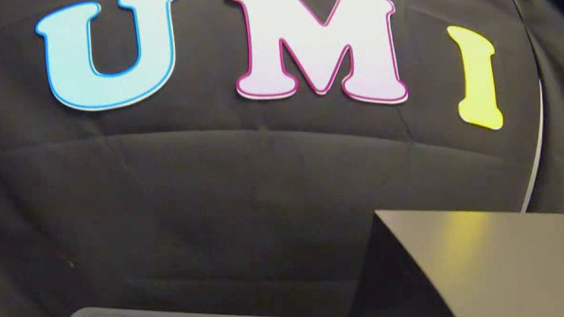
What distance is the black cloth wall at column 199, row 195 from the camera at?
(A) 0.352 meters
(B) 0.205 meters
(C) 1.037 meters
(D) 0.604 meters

(D)

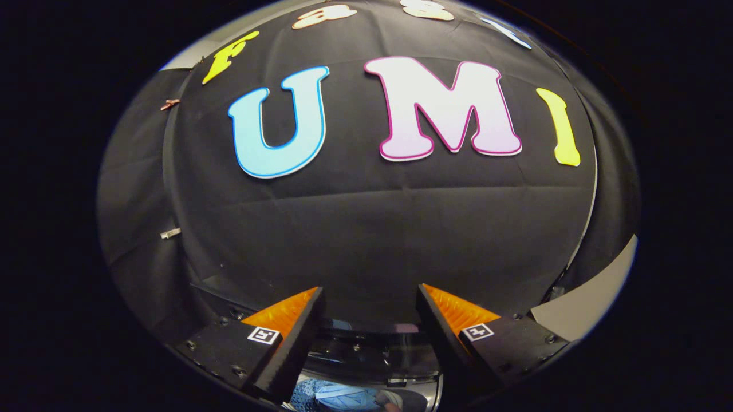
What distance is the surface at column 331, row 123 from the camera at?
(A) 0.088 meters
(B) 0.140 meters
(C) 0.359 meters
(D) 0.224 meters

(C)

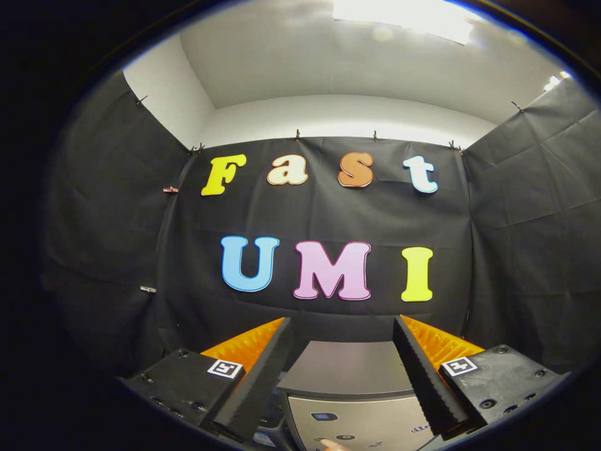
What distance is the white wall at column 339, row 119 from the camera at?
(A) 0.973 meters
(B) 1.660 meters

(B)

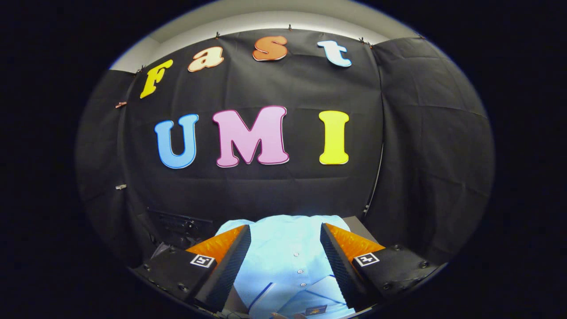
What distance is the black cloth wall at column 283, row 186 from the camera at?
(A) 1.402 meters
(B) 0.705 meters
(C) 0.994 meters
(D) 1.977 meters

(B)

